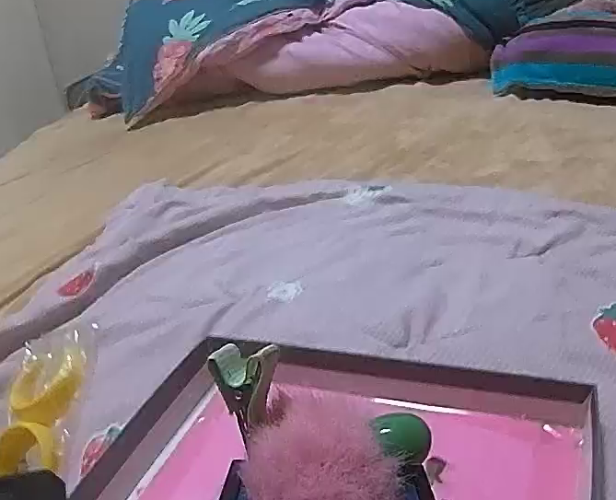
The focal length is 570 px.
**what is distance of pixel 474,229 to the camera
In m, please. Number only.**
0.59

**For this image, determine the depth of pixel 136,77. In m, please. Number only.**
1.36

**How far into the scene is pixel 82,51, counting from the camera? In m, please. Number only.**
2.61

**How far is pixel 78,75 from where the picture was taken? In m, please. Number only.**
2.69

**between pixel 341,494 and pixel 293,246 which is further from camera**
pixel 293,246

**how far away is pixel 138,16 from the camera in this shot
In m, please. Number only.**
1.37

